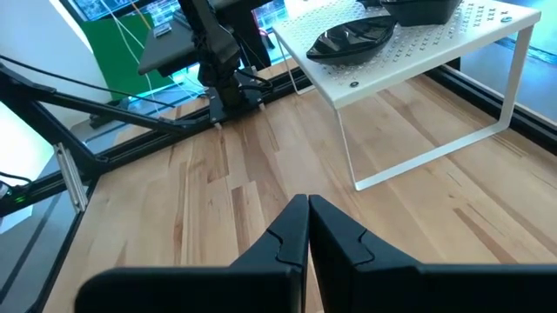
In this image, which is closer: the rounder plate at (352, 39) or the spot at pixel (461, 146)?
rounder plate at (352, 39)
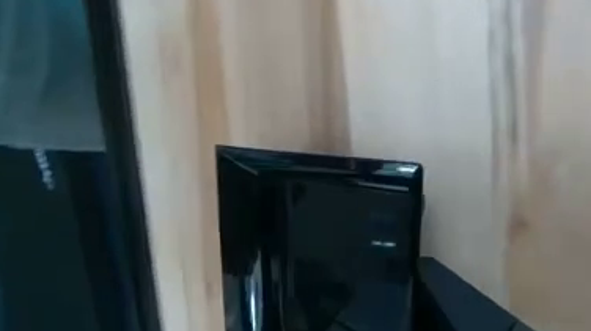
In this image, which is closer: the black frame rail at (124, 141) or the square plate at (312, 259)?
square plate
